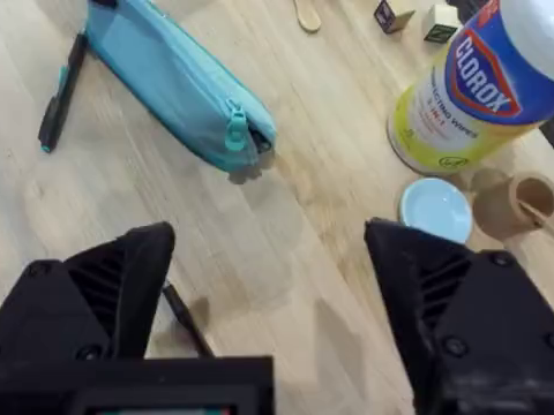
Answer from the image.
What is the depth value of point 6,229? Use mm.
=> 372 mm, roughly.
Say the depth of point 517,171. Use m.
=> Estimated at 0.495 m.
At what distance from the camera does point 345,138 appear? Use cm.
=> 46.2 cm.
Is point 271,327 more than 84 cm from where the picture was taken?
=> no
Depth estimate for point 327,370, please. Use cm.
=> 39.4 cm or so.
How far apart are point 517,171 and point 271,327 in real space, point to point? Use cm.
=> 33.8 cm or so.
